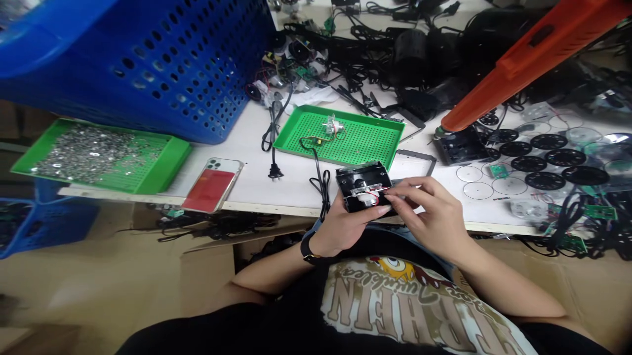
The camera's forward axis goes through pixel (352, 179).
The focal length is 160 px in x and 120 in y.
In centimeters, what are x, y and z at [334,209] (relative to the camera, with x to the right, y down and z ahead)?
(-2.6, 5.7, 22.6)

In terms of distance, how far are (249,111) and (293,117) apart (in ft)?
0.424

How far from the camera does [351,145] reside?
34.8 cm

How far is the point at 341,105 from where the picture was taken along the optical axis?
0.393 m

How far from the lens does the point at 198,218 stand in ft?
1.967

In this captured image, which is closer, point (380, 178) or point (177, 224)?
point (380, 178)

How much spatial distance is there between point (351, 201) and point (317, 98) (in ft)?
1.117

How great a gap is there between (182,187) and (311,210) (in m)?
0.282

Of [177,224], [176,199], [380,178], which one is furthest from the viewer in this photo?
[177,224]

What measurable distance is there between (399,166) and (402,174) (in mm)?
23

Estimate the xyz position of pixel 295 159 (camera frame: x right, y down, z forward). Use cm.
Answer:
(-12.6, -5.7, 35.0)

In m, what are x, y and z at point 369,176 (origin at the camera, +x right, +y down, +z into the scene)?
(0.027, -0.004, 0.246)

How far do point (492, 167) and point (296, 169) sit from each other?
414mm

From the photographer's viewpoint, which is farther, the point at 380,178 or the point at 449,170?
the point at 449,170

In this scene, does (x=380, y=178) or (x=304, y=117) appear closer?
(x=380, y=178)

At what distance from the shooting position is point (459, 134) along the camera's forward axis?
1.127ft

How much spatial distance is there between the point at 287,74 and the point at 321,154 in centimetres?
27.6

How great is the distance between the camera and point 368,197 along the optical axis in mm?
225

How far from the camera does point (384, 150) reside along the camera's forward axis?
34.7cm

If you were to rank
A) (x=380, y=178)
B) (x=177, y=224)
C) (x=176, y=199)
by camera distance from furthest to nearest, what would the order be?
(x=177, y=224)
(x=176, y=199)
(x=380, y=178)

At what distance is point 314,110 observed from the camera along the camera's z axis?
0.367 metres

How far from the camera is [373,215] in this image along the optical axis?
0.681 ft

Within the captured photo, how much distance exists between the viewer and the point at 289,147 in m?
0.352
